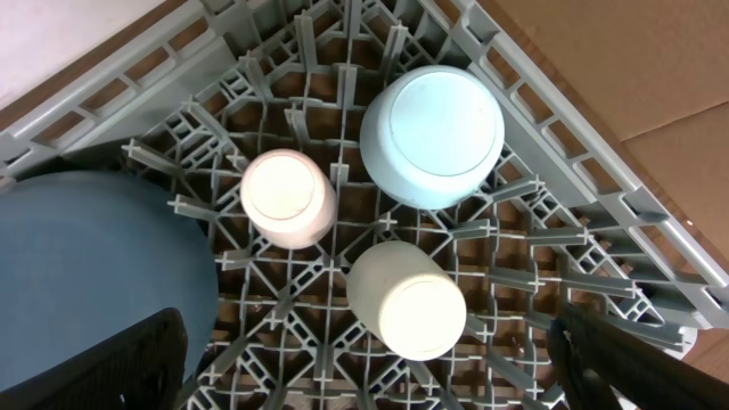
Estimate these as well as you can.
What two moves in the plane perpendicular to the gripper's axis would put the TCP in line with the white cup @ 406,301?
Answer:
In the tool frame, pointing the fingers straight at the white cup @ 406,301 calls for a shift of 0.027 m right and 0.078 m down.
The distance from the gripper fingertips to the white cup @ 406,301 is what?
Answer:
The fingertips are 0.137 m from the white cup @ 406,301.
